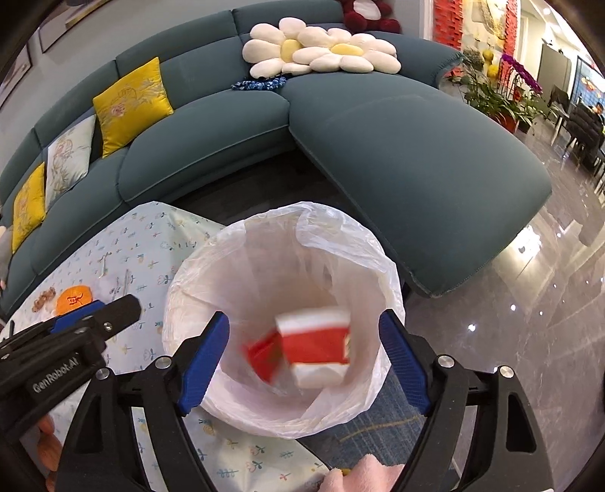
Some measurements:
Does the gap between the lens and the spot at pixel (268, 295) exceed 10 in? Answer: yes
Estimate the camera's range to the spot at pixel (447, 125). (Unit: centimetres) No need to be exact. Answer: 49 cm
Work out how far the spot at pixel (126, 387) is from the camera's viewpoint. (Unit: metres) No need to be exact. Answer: 0.06 m
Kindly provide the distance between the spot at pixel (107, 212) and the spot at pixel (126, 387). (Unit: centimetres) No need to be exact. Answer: 91 cm
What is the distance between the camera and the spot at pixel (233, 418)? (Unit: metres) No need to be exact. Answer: 0.16 m
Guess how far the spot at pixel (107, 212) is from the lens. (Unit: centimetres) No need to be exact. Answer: 64 cm
